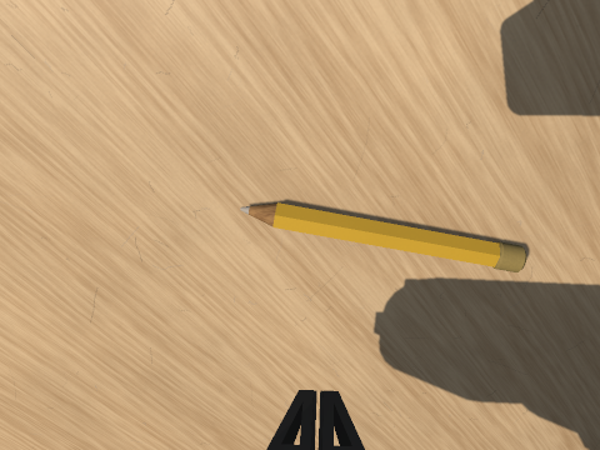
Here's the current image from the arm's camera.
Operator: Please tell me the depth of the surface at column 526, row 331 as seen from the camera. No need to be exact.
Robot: 7 inches.
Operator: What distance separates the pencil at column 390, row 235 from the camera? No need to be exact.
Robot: 6 inches.
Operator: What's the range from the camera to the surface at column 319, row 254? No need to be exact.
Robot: 6 inches.
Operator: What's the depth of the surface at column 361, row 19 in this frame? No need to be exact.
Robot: 5 inches.
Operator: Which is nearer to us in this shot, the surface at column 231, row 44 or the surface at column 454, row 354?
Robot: The surface at column 231, row 44.
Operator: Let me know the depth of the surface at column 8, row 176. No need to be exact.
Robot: 6 inches.
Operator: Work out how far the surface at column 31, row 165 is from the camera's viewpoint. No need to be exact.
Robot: 6 inches.
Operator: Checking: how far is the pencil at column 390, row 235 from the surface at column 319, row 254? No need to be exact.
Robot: 1 inch.
